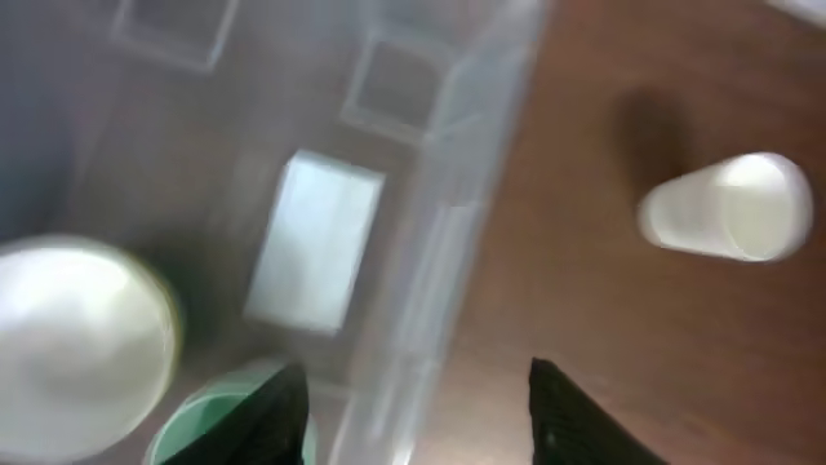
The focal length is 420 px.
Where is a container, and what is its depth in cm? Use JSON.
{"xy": [729, 212], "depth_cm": 30.2}
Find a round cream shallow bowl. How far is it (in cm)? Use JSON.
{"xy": [90, 324], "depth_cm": 26.8}
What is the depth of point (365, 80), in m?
0.330
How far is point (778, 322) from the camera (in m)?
0.394
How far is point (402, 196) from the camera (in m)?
0.333
